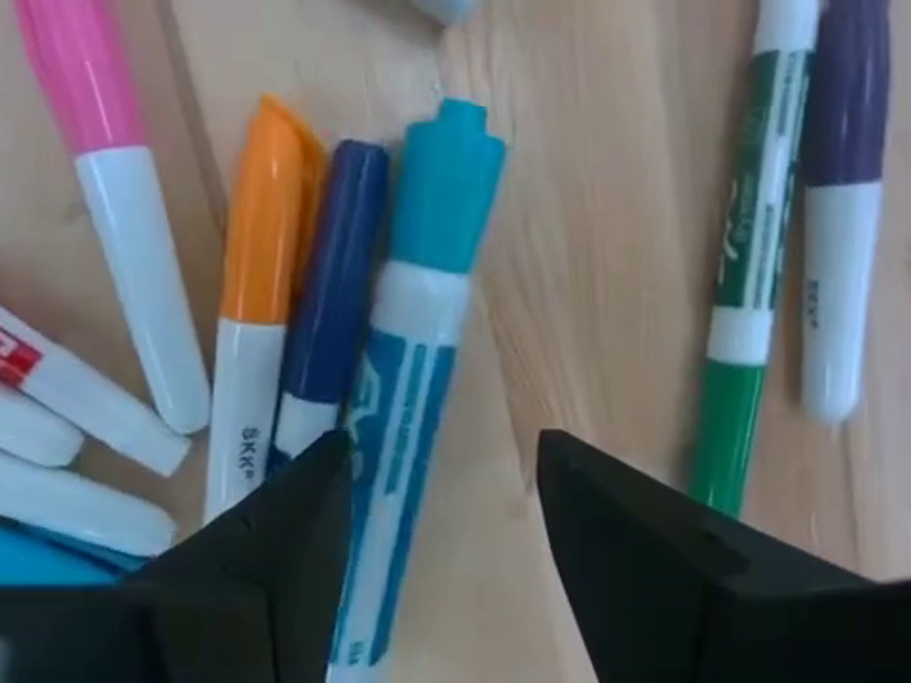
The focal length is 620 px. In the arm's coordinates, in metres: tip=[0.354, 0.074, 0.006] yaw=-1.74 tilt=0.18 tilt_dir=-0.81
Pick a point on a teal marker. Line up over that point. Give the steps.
Teal marker: at (412, 380)
Going straight down, the gripper lands at: (440, 442)
Gap right in the picture: about -0.005 m
Gap up in the picture: about 0.012 m
Picture right, in the arm's axes = (cos(yaw), sin(yaw)) = (cos(-1.74), sin(-1.74)) = (-0.168, -0.986)
Picture up, in the arm's axes = (-sin(yaw), cos(yaw)) = (0.986, -0.168)
Move = gap right * picture right + gap up * picture up = -0.005 * (-0.168, -0.986) + 0.012 * (0.986, -0.168) = (0.013, 0.003) m
New position = tip + move = (0.354, 0.074) + (0.013, 0.003) = (0.367, 0.077) m
Distance to move = sqrt(0.013^2 + 0.003^2) = 0.013 m
Lined up before the move (within 0.02 m)? 0.013 < 0.02, so yes
